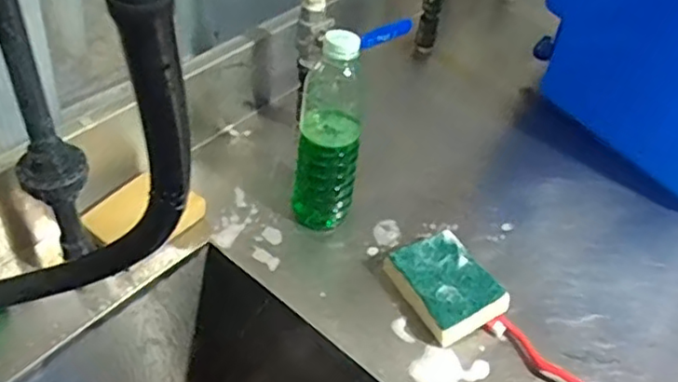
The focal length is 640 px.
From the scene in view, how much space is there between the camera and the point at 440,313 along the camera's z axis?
58.1cm

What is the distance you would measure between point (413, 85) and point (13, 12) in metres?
0.532

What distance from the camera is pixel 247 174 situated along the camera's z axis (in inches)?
29.11

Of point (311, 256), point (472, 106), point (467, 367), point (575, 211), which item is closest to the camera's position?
point (467, 367)

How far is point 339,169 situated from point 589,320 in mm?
286

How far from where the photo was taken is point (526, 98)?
89.0 cm

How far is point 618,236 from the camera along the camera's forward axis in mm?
711

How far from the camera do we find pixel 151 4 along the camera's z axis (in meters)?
0.250

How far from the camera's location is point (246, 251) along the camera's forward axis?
25.50 inches

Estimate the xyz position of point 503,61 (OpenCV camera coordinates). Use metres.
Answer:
(0.273, -0.216, 1.065)

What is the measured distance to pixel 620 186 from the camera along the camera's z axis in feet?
2.507

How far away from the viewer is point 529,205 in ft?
2.383

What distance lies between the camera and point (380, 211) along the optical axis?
27.78 inches

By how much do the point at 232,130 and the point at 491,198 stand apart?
0.313 m

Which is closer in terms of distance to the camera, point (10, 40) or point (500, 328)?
point (10, 40)

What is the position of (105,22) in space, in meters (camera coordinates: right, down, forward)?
(-0.262, -0.189, 0.720)

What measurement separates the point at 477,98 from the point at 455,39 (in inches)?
12.74

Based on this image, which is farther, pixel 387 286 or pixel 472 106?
pixel 472 106

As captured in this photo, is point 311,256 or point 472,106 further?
point 472,106

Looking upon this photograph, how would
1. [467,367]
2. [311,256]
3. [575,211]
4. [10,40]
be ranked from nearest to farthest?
[10,40]
[467,367]
[311,256]
[575,211]

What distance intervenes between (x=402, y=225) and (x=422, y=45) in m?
0.332

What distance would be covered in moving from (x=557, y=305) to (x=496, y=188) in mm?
155

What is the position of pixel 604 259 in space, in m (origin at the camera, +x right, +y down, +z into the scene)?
(0.285, 0.073, 0.688)
